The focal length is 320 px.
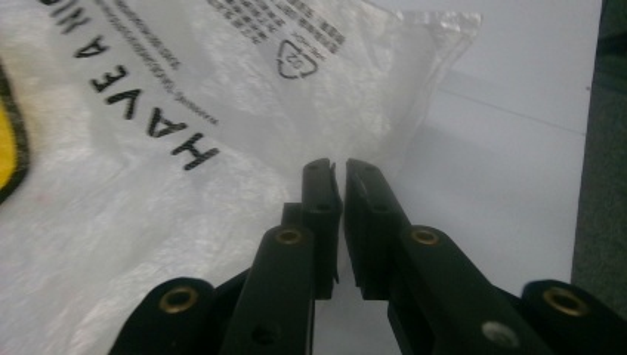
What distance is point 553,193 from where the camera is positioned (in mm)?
171

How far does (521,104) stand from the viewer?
0.634ft

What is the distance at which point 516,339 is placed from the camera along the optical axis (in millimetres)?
47

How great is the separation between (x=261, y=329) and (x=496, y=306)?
0.126 feet

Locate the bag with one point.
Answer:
(147, 148)

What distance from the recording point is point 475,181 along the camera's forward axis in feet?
0.568

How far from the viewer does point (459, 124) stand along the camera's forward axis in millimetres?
187

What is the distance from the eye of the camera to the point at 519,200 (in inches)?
6.67

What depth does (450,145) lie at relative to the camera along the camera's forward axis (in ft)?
0.594

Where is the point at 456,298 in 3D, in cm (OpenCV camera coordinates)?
(2.4, 2.1, 5.5)

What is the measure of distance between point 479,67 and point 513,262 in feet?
0.399

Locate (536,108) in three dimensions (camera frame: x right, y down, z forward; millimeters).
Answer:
(134, -41, 192)

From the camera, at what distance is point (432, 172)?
175 mm
